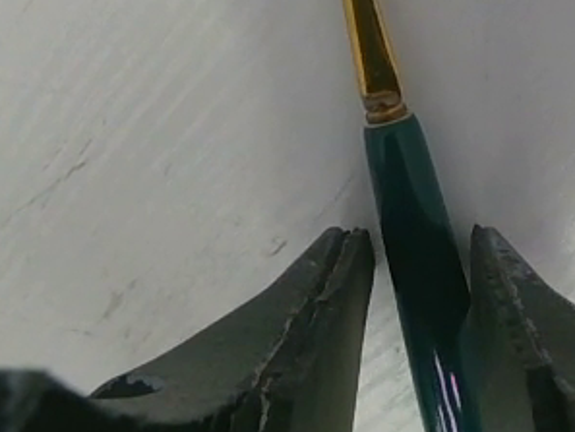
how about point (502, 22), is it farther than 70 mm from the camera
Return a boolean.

True

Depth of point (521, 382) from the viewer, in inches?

About 2.9 in

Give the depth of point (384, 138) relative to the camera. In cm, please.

About 14.0 cm

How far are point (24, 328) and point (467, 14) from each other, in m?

About 0.118 m

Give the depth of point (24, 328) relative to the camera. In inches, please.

About 7.1 in

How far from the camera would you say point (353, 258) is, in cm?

About 12.8 cm

